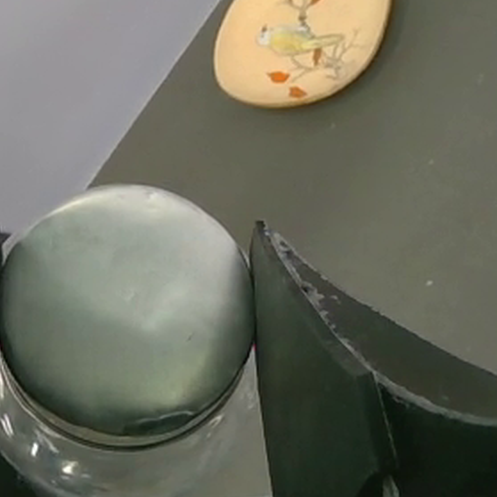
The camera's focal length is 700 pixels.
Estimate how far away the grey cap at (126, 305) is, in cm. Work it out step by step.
True size ≈ 5.2 cm
Endpoints: (126, 186), (126, 444)
Apparent size = 444 - 186 = 258 px
Distance from the camera = focal length × true size / apparent size = 700 × 5.2 / 258 = 14.1 cm
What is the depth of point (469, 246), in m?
0.54
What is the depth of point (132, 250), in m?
0.14
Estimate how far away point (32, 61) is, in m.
0.79
